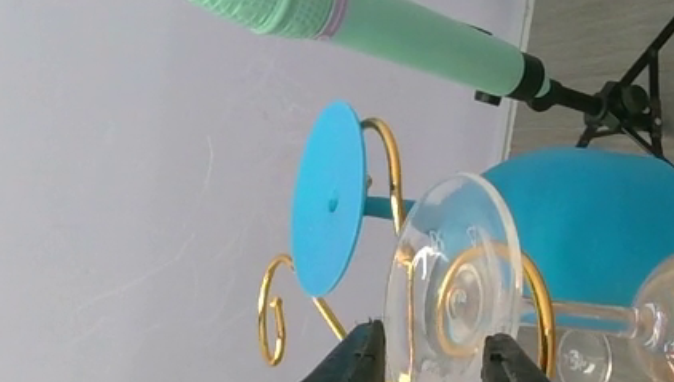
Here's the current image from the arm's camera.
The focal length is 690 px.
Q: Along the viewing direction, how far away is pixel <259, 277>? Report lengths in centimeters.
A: It's roughly 73.7 cm from the lens.
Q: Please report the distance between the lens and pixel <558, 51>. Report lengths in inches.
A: I'd estimate 27.6 in.
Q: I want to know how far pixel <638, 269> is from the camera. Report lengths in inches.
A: It's roughly 11.1 in from the lens.
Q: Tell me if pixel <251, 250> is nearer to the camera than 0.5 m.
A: No
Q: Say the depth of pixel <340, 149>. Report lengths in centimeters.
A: 26.8 cm, roughly.
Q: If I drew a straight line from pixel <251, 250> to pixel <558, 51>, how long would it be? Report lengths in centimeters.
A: 37.6 cm
